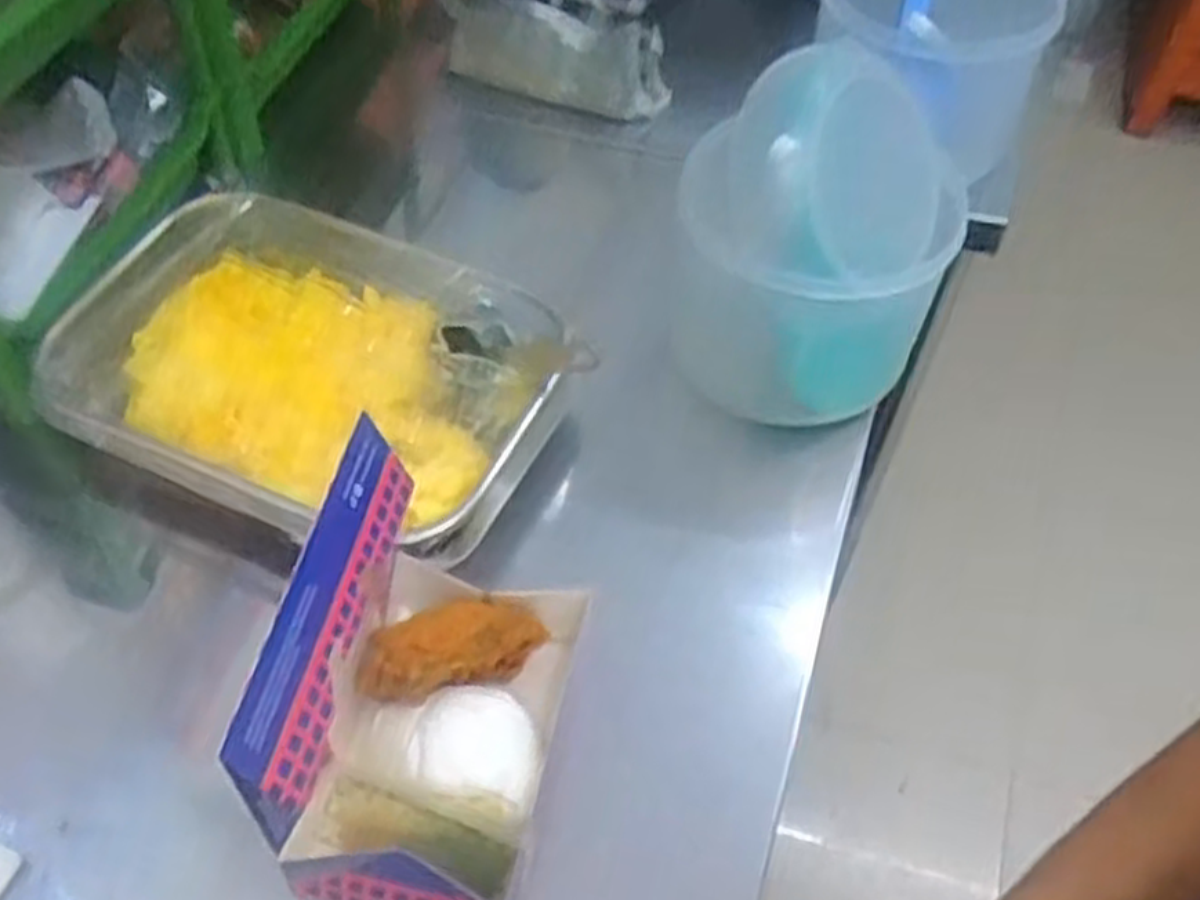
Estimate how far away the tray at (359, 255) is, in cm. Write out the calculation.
Edge pixels: (101, 275), (525, 472)
Physical size ≈ 28.5 cm
Apparent size = √((525 - 101)² + (472 - 275)²) = 468 px
Focal length ≈ 1080 px
Depth = focal length × physical size / apparent size = 1080 × 28.5 / 468 = 65.8 cm
